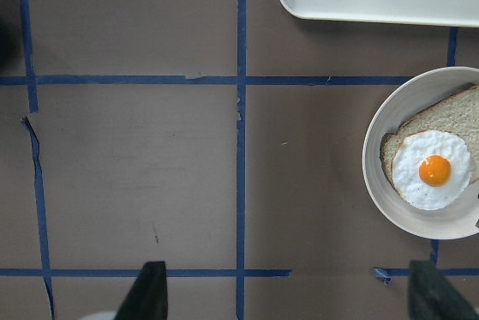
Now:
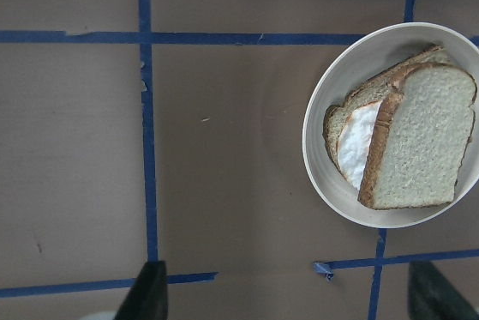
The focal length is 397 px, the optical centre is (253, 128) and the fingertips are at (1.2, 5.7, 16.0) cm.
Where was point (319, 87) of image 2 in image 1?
[375, 118]
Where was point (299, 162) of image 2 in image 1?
[360, 179]
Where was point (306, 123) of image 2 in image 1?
[365, 147]
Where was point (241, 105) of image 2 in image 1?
[312, 132]
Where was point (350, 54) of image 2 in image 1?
[402, 92]
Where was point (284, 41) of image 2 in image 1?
[346, 82]
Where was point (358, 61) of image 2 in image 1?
[408, 97]
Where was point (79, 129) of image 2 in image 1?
[190, 148]
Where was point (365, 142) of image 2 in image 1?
[415, 164]
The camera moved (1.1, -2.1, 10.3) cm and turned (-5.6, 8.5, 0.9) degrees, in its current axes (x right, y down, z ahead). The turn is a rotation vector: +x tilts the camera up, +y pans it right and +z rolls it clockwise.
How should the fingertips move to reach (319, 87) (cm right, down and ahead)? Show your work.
In image 1: (375, 118)
Lens distortion: small, but the point shifts too little to triangulate reliably
Estimated depth ≈ 34.7 cm
Right of the camera = (x - centre x) · depth / focal length = (319 - 253) · 34.7 / 397 = 5.8 cm
Down from the camera = (y - centre y) · depth / focal length = (87 - 128) · 34.7 / 397 = -3.6 cm
Offset = (right, down, depth) - fingertips = (5.8, -3.6, 34.7) - (1.2, 5.7, 16.0) = (4.6, -9.3, 18.7) cm
Between the fingers? no
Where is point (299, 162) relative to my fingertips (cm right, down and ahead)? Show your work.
In image 1: (360, 179)
Lens distortion: small
Corrected for the turn = (360, 179) rotated by (5.6, -8.5, -0.9) degrees = (299, 138)
Shift in y = 138 - 162 = -24 px
Pixels from centre = 138 - 128 = 10 px
Depth = (focal length · move down - pixels from centre · move ahead) / shift = (397 · (-2.1) - 10 · 10.3) / (-24) = (-833.7 - 103) / (-24) = -936.7 / (-24) = 39.0 cm
Right of the camera = (x - centre x) · depth / focal length = (299 - 253) · 39.0 / 397 = 4.5 cm
Down from the camera = (y - centre y) · depth / focal length = (162 - 128) · 39.0 / 397 = 3.3 cm
Offset = (right, down, depth) - fingertips = (4.5, 3.3, 39.0) - (1.2, 5.7, 16.0) = (3.3, -2.4, 23.0) cm
Between the fingers? no
